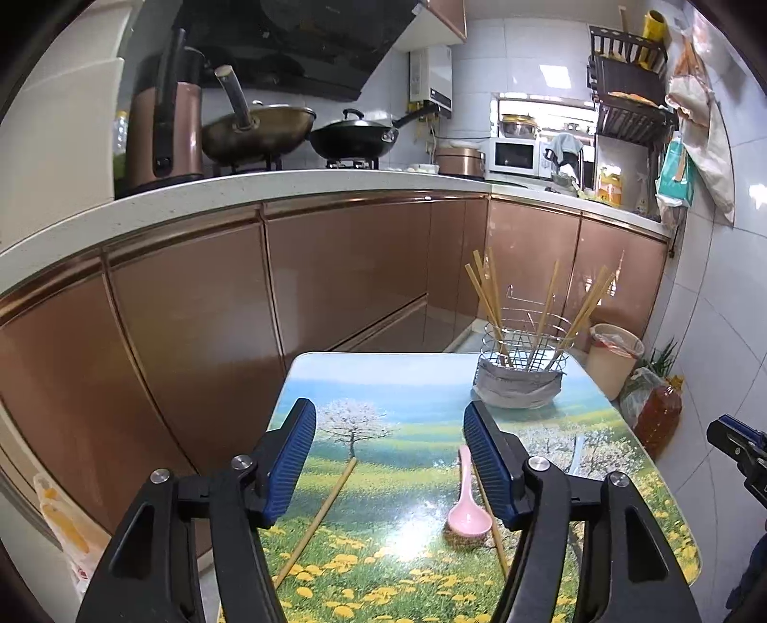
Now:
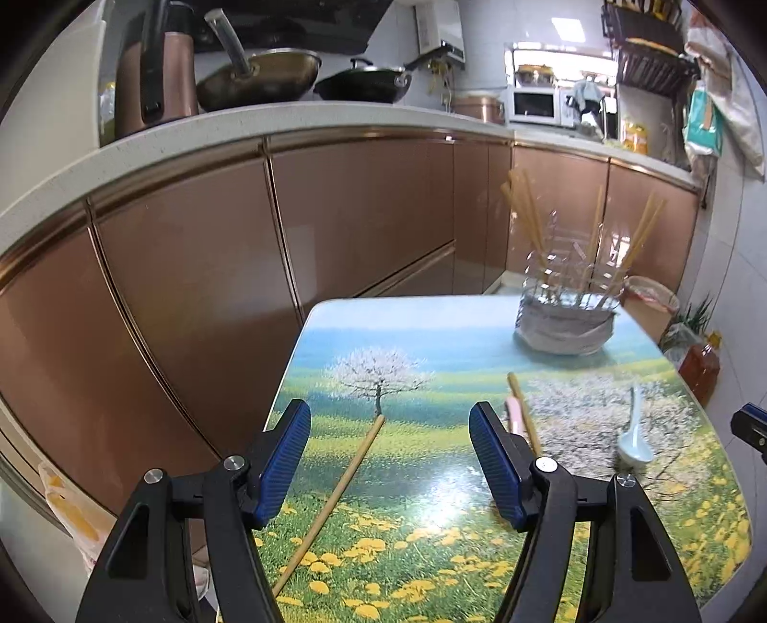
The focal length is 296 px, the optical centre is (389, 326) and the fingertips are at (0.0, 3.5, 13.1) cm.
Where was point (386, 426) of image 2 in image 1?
[358, 466]
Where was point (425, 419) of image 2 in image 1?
[391, 462]
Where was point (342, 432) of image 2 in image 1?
[321, 470]
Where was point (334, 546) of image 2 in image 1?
[316, 559]
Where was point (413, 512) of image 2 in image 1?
[379, 534]
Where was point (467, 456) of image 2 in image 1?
[424, 492]
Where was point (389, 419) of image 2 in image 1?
[361, 461]
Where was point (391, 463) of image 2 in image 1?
[362, 496]
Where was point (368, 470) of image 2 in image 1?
[343, 501]
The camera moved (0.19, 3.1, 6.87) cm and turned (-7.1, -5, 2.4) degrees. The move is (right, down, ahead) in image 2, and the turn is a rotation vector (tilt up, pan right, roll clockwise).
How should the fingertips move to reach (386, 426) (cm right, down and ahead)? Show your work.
Same point in image 1: (358, 466)
Lens distortion: small
Corrected for the turn = (358, 466) rotated by (7.1, 5, -2.4) degrees = (390, 423)
Parallax in x = 390 - 386 = 4 px, too small to triangulate
Estimated depth ≈ 30.2 cm
Right of the camera ≈ -0.3 cm
Down from the camera ≈ 10.6 cm
From the fingertips = (right, down, depth) - fingertips = (-0.3, 10.6, 30.2) - (0.0, 3.5, 13.1) = (-0.3, 7.1, 17.1) cm
Between the fingers? no
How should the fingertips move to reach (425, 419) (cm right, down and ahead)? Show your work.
Same point in image 1: (391, 462)
Lens distortion: small
Corrected for the turn = (391, 462) rotated by (7.1, 5, -2.4) degrees = (421, 420)
Parallax in x = 421 - 425 = -4 px, too small to triangulate
Estimated depth ≈ 30.6 cm
Right of the camera ≈ 3.9 cm
Down from the camera ≈ 9.9 cm
From the fingertips = (right, down, depth) - fingertips = (3.9, 9.9, 30.6) - (0.0, 3.5, 13.1) = (3.9, 6.4, 17.5) cm
Between the fingers? no
